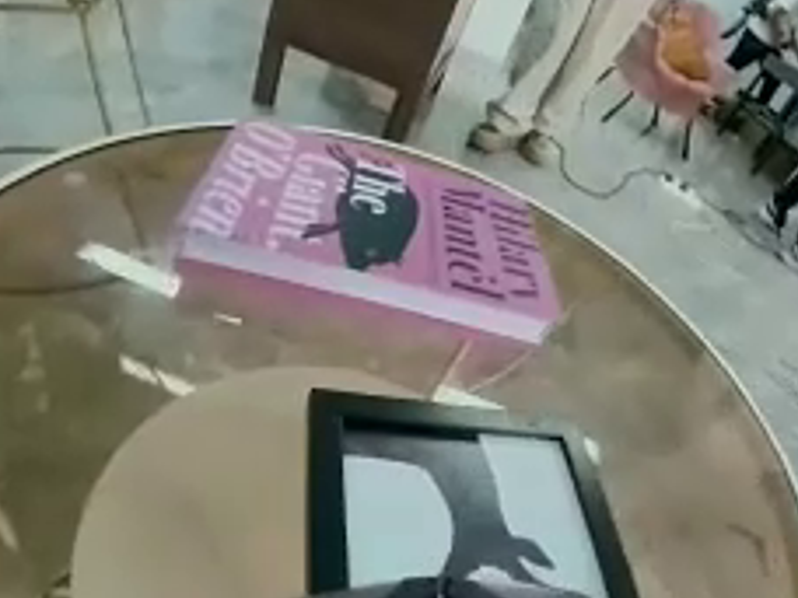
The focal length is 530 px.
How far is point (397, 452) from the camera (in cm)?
24.9
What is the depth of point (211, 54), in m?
1.584
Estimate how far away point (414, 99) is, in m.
1.343
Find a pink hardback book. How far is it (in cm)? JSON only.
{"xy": [369, 239], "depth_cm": 32.5}
